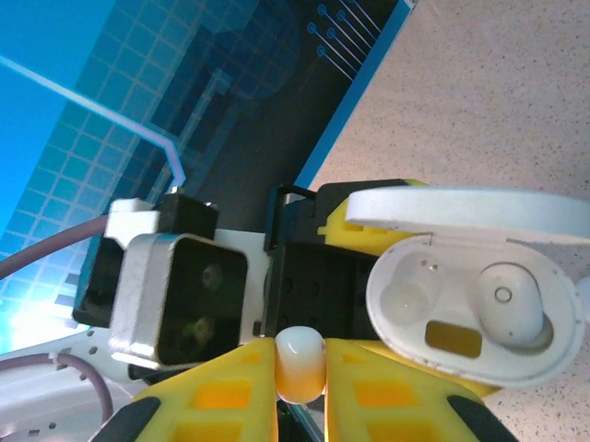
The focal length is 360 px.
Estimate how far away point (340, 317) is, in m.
0.171
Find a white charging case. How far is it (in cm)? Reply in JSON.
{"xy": [425, 281], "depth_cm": 11.2}
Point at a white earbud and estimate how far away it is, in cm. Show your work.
Position in the image: (509, 301)
Edge pixels: (505, 263), (515, 347)
Size in the image = sqrt((515 - 505)^2 + (347 - 263)^2) = 85 px
Actual size ≈ 2.2 cm
Distance from the camera = focal length * actual size / size in the image = 360 * 2.2 / 85 = 9.3 cm
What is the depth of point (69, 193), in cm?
56.7
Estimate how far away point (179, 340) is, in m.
0.113
